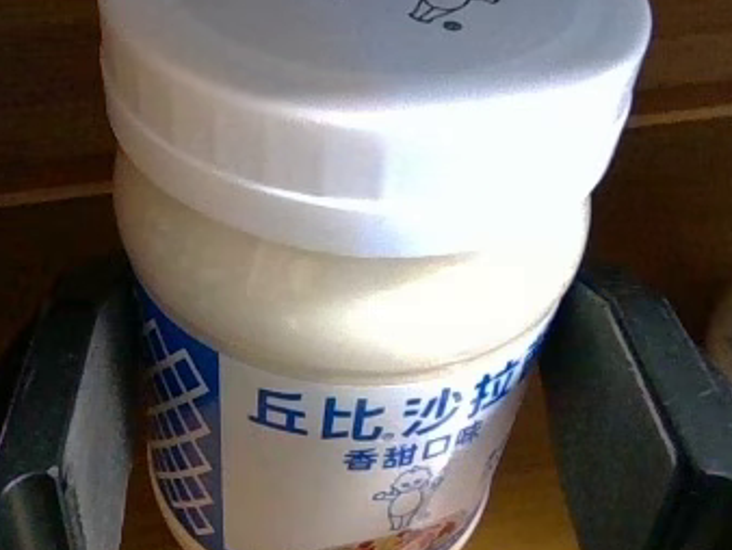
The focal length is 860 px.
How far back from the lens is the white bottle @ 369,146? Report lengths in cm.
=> 6 centimeters
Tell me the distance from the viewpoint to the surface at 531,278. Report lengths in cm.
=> 8 centimeters
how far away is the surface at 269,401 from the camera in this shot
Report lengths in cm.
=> 8 centimeters
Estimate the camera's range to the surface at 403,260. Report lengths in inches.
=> 3 inches
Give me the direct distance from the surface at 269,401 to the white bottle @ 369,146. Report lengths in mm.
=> 31 millimeters
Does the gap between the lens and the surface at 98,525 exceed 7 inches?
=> no
